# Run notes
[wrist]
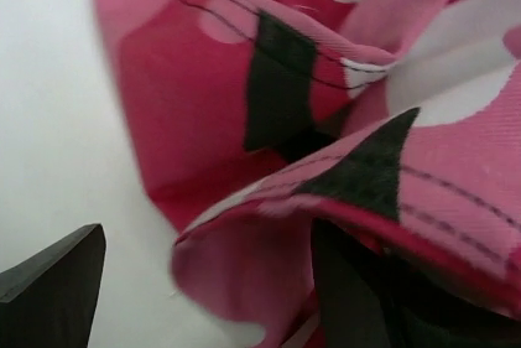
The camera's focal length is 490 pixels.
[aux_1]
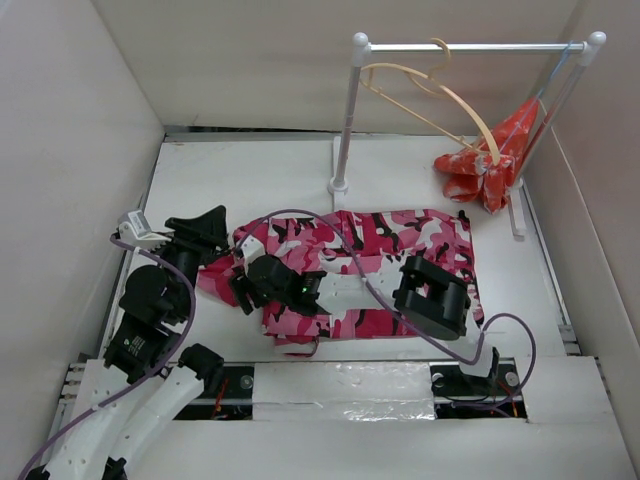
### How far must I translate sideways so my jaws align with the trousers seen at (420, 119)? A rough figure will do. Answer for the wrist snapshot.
5 cm right

